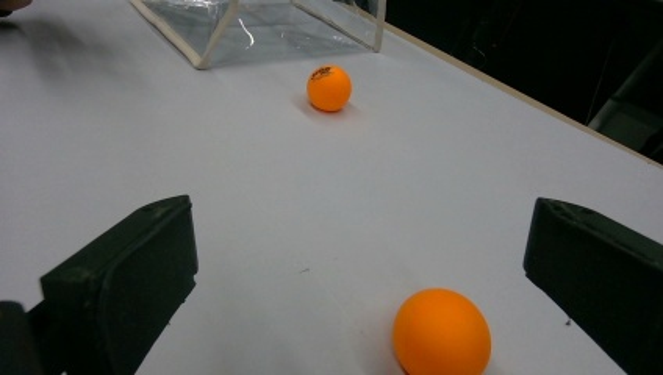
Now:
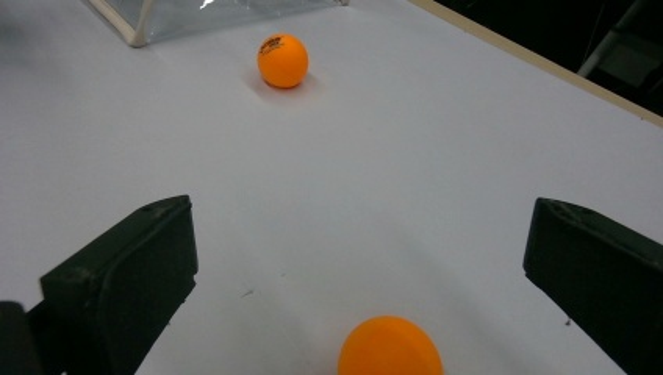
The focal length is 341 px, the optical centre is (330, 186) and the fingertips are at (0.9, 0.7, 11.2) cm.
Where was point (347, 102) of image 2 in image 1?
[383, 127]
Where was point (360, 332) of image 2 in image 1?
[414, 299]
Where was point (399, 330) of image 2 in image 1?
[451, 298]
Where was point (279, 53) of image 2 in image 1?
[328, 81]
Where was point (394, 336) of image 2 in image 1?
[448, 302]
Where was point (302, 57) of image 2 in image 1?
[347, 85]
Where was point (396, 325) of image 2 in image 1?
[448, 296]
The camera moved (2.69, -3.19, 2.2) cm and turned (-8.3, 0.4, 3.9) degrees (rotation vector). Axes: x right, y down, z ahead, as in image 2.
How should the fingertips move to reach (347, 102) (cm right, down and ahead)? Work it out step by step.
Same point in image 1: (383, 127)
Lens distortion: small
With the camera's turn undone = (383, 127) rotated by (8.3, -0.4, -3.9) degrees = (376, 71)
Parallax in y = 71 - 102 = -31 px
Pixels from centre = 71 - 186 = -115 px
Depth = (focal length · move down - pixels from centre · move ahead) / parallax = (341 · (-3.19) - (-115) · 2.2) / (-31) = (-1087.79 - (-253)) / (-31) = -834.79 / (-31) = 26.9 cm
Right of the camera = (x - centre x) · depth / focal length = (347 - 330) · 26.9 / 341 = 1.3 cm
Down from the camera = (y - centre y) · depth / focal length = (102 - 186) · 26.9 / 341 = -6.6 cm
Offset = (right, down, depth) - fingertips = (1.3, -6.6, 26.9) - (0.9, 0.7, 11.2) = (0.4, -7.3, 15.7) cm
Is that point where the fingertips would close? no
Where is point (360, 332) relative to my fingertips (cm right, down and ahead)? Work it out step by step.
Same point in image 1: (414, 299)
Lens distortion: small
With the camera's turn undone = (414, 299) rotated by (8.3, -0.4, -3.9) degrees = (414, 241)
Parallax in y = 241 - 332 = -91 px
Pixels from centre = 241 - 186 = 55 px
Depth = (focal length · move down - pixels from centre · move ahead) / parallax = (341 · (-3.19) - 55 · 2.2) / (-91) = (-1087.79 - 121) / (-91) = -1208.79 / (-91) = 13.3 cm
Right of the camera = (x - centre x) · depth / focal length = (360 - 330) · 13.3 / 341 = 1.2 cm
Down from the camera = (y - centre y) · depth / focal length = (332 - 186) · 13.3 / 341 = 5.7 cm
Offset = (right, down, depth) - fingertips = (1.2, 5.7, 13.3) - (0.9, 0.7, 11.2) = (0.3, 5.0, 2.1) cm
Is that point where the fingertips would close? no
